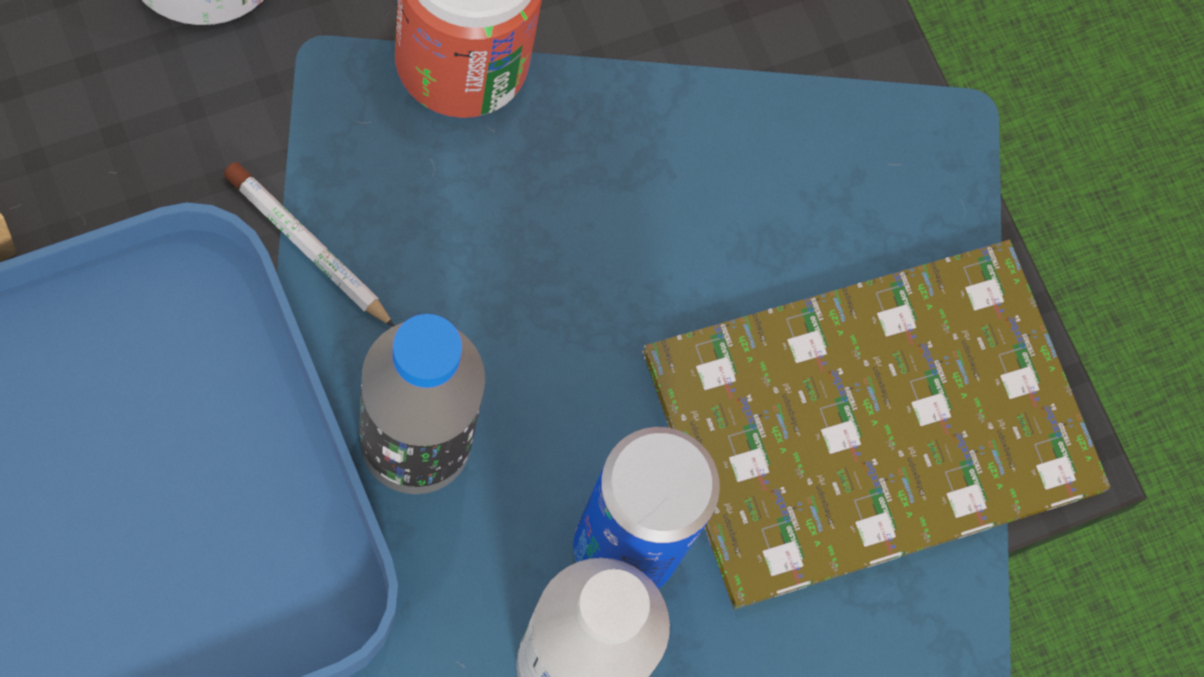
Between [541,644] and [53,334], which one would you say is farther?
[53,334]

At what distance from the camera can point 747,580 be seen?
3.626 feet

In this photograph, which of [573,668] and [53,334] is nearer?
[573,668]

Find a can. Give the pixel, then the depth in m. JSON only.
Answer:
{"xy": [649, 502], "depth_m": 0.983}

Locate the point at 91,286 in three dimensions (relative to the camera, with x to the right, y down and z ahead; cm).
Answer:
(-25.7, -2.6, 112.1)

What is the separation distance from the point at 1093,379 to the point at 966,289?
0.841 metres

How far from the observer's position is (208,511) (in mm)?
1092

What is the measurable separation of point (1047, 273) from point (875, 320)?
34.65 inches

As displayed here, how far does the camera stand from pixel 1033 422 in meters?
1.149

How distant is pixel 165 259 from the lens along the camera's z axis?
44.47 inches

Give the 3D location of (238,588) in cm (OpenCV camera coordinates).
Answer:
(-17.7, 12.2, 108.2)

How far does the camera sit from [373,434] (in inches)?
41.03

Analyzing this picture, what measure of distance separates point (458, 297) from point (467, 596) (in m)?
0.156

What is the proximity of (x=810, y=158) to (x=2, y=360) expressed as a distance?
0.432 m

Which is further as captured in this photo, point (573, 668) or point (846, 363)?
point (846, 363)

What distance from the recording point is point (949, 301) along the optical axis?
1164 mm

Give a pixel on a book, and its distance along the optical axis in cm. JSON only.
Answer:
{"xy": [877, 421], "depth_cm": 113.9}

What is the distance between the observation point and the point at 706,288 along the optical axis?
116.1 cm

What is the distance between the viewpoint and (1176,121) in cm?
205.9
